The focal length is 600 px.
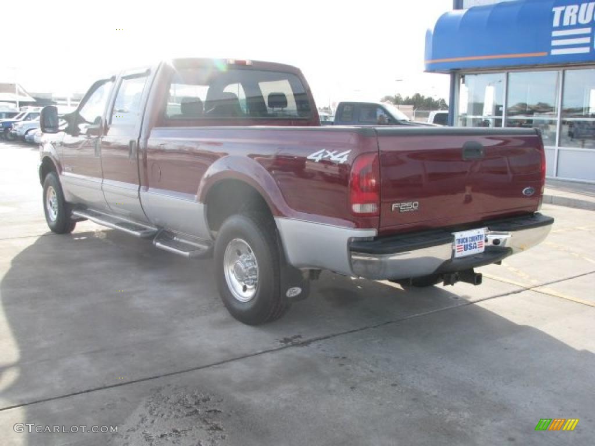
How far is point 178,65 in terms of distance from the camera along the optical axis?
5.81m

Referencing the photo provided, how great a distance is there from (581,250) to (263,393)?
5468 millimetres

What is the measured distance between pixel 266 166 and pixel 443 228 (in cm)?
133

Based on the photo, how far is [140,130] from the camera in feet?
18.9

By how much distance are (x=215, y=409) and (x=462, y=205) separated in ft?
7.23

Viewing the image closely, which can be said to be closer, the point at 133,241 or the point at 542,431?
the point at 542,431

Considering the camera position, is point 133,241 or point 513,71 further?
point 513,71

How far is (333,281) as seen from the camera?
19.7 ft

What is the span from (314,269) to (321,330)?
0.58 metres

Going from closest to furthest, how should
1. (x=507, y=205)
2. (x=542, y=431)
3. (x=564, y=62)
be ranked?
(x=542, y=431) < (x=507, y=205) < (x=564, y=62)

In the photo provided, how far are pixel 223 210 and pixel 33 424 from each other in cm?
247

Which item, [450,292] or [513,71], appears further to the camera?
[513,71]

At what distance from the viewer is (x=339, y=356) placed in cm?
418

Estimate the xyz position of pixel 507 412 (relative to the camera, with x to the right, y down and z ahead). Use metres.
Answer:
(1.20, 1.08, 3.41)

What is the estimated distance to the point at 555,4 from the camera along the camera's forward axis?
12.9 meters

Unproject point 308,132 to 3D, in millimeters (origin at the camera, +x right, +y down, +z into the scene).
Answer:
(72, -603, 3994)

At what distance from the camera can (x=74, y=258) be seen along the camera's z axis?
6.84 meters

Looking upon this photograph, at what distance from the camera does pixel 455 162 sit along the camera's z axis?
417 cm

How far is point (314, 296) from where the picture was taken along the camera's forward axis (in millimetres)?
5543

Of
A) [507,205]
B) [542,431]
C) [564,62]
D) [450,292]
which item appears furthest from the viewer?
[564,62]

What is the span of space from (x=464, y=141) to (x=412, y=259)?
39.0 inches

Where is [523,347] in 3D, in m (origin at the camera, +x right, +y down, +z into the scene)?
(1.64, 0.91, 4.36)

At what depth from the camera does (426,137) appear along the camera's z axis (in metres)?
4.00
